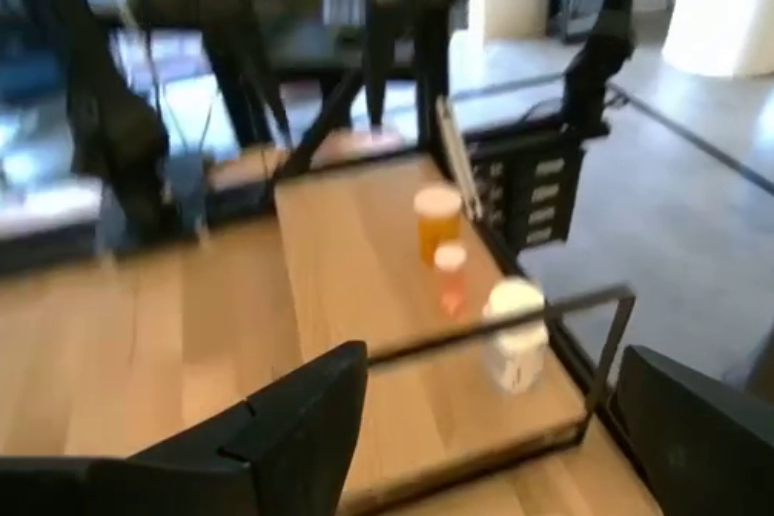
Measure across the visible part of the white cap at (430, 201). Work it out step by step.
Physical size: about 4.5 cm
Edge pixels: (413, 201), (461, 201)
Size in pixels = 461 - 413 = 48 px
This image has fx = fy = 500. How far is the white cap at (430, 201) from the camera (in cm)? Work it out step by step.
Distance = focal length * physical size / size in pixels = 500 * 4.5 / 48 = 46.9 cm
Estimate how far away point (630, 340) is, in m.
1.511
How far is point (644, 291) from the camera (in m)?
1.668
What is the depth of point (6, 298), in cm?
54.1
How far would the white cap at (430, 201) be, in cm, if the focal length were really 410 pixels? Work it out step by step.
Distance = focal length * physical size / size in pixels = 410 * 4.5 / 48 = 38.4 cm
